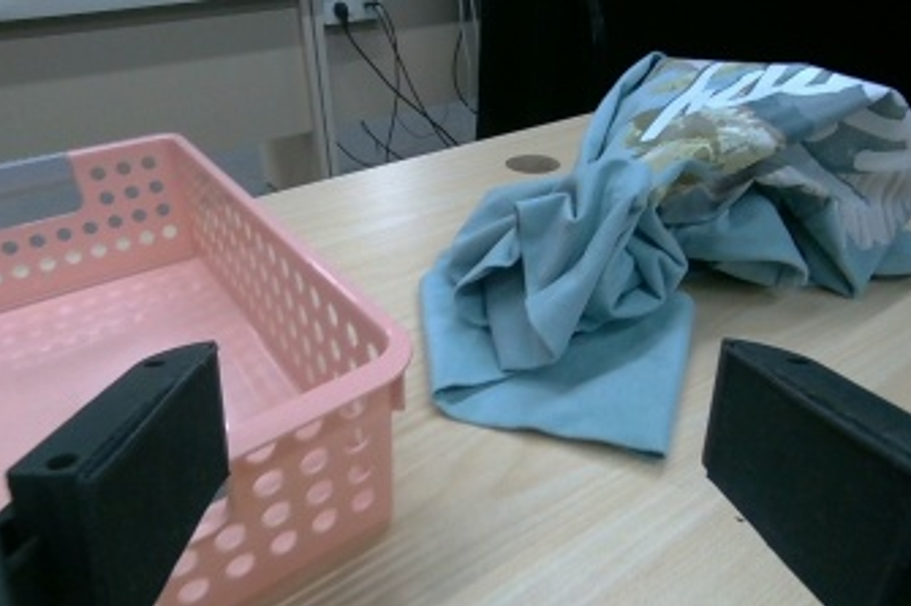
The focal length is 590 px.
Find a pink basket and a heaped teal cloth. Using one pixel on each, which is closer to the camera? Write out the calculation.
Pink basket: pixel (4, 313), depth ≈ 35.7 cm
Heaped teal cloth: pixel (539, 343), depth ≈ 27.2 cm
Depths: 27.2 < 35.7
Closer to the camera: heaped teal cloth
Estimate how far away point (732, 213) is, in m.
0.317
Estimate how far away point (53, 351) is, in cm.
32.4
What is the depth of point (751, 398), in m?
0.087
